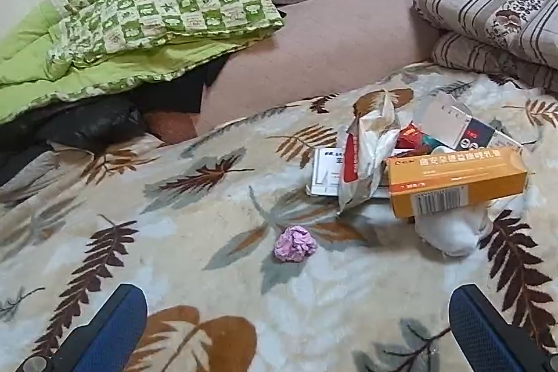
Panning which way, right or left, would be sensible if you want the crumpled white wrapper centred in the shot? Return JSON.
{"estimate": "right"}
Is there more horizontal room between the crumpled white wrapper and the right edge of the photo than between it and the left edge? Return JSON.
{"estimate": "no"}
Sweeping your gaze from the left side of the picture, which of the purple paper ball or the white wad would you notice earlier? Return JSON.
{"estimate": "the purple paper ball"}
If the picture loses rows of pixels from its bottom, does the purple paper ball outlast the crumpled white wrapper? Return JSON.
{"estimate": "no"}
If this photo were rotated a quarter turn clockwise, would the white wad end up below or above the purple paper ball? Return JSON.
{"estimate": "below"}
